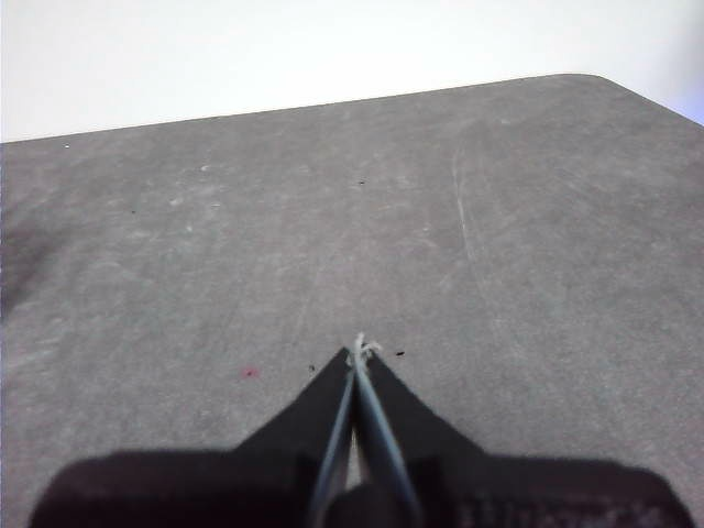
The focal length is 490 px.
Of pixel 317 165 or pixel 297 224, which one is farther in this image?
pixel 317 165

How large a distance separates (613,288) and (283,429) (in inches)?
11.97

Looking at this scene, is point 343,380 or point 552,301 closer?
point 343,380

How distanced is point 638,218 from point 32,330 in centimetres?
45.8

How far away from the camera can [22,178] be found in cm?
57.9

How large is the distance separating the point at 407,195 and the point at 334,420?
1.281 ft

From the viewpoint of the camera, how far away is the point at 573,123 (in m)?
0.581

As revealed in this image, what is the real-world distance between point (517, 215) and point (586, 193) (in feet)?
0.241

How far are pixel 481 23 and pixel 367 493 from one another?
2.306 ft

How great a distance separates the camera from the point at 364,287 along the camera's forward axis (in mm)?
353

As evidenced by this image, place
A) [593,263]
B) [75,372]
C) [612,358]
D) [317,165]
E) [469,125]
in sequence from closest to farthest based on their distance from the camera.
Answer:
1. [612,358]
2. [75,372]
3. [593,263]
4. [317,165]
5. [469,125]

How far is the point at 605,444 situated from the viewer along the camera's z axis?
0.777 feet

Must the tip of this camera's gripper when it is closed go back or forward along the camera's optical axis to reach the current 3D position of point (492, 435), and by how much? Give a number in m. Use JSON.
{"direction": "forward", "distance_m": 0.122}

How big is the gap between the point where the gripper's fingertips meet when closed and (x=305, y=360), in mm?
181

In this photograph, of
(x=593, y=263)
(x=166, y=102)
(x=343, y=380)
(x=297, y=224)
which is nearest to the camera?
(x=343, y=380)

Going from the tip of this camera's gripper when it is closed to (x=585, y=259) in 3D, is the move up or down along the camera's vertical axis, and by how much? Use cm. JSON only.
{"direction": "up", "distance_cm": 3.2}

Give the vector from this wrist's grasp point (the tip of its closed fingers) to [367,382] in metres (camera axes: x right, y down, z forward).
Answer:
(0.001, -0.004, -0.017)

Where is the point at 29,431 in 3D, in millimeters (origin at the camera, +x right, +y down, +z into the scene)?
(-179, 92, 268)

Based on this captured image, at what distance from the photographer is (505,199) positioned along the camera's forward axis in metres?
0.442

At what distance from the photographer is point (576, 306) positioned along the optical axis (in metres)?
0.318

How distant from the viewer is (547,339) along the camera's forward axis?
297 millimetres

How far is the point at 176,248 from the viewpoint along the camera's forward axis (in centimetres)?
41.9

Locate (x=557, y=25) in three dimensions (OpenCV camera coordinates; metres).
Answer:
(0.269, -0.324, 0.683)

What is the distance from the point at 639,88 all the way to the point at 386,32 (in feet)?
1.301

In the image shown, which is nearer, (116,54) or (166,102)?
(116,54)

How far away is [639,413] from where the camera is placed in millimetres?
249

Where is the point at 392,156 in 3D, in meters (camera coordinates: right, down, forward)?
(0.034, -0.116, 0.545)
